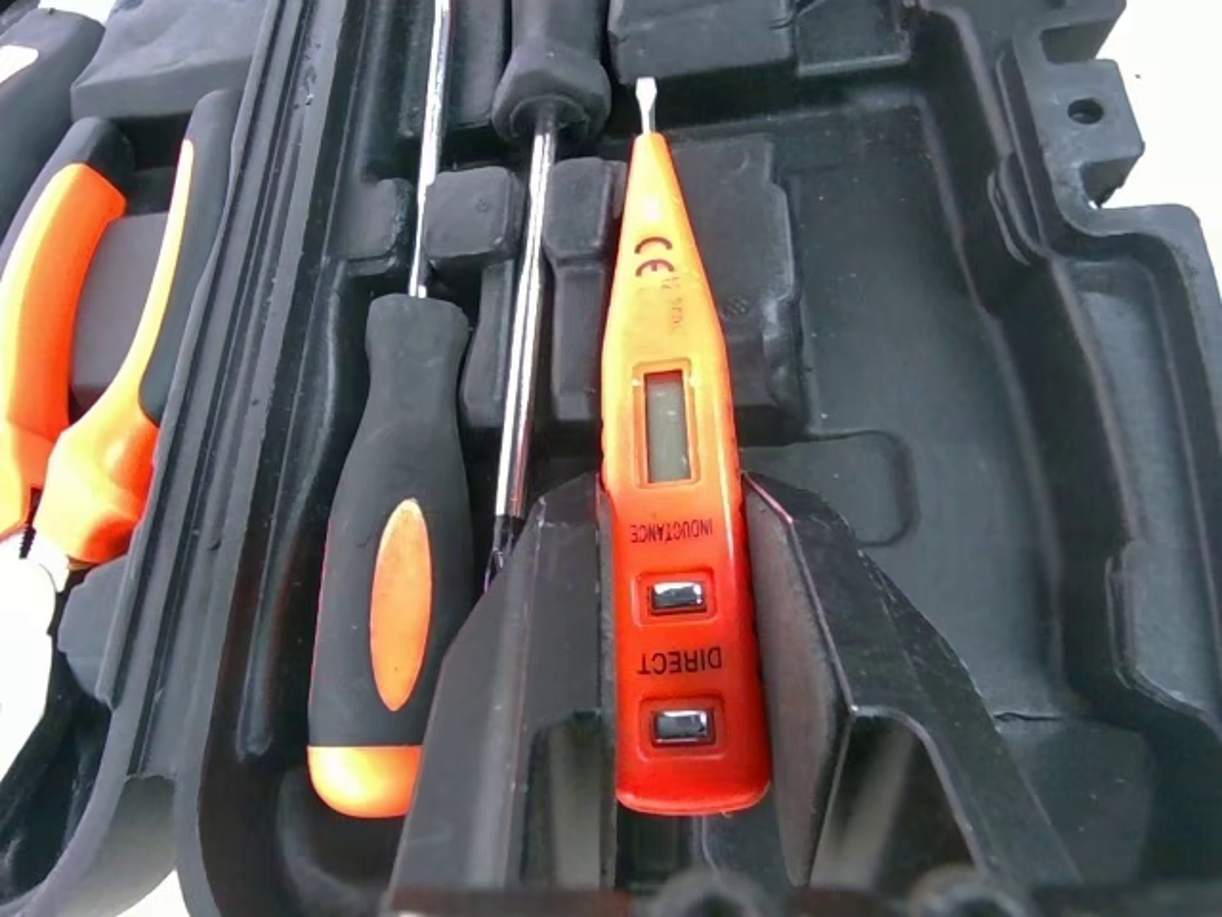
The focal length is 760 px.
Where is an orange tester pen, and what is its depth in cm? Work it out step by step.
Position in the image: (671, 381)
Edge pixels: (602, 451), (736, 444)
Size in pixels = √((736 - 602)² + (451 - 444)²) = 134 px
Physical size ≈ 1.6 cm
Distance from the camera = focal length × physical size / size in pixels = 760 × 1.6 / 134 = 9.1 cm
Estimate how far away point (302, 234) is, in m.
0.135
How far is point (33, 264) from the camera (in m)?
0.146
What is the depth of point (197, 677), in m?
0.108
